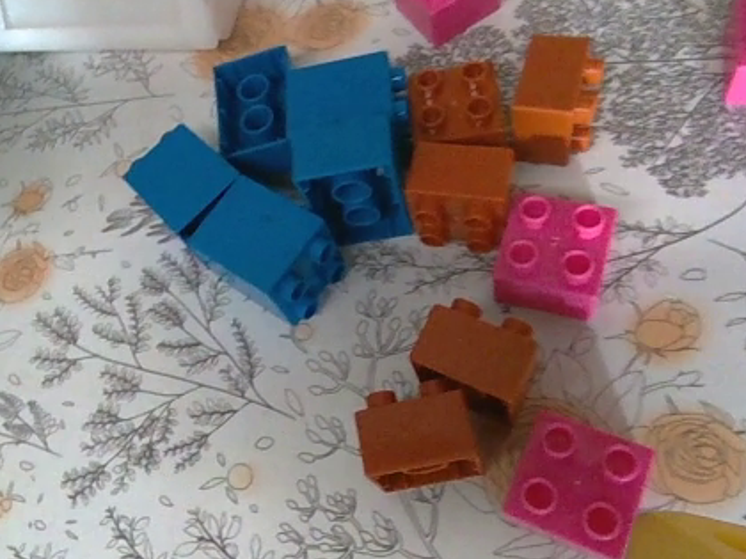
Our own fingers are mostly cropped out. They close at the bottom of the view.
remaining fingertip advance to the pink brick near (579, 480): 7.6 cm
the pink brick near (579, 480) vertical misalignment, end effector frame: 5.3 cm down
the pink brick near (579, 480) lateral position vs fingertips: 7.9 cm right
